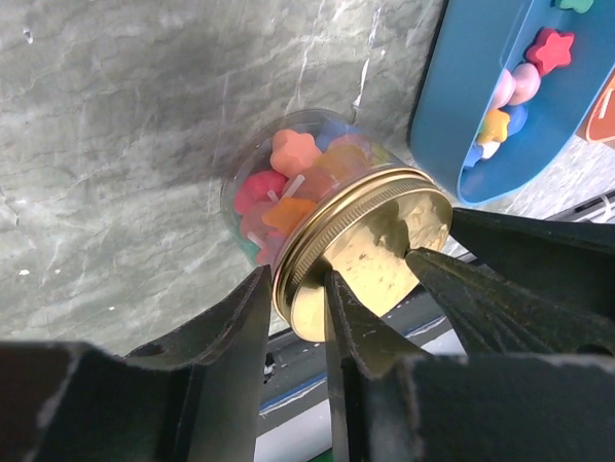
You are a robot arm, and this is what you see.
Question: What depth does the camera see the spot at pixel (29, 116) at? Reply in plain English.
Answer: The spot at pixel (29, 116) sits about 12.4cm away.

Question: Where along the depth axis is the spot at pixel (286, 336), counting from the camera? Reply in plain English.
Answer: I'd say 30.7cm.

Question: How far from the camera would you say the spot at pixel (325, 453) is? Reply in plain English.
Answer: It's about 54.7cm away.

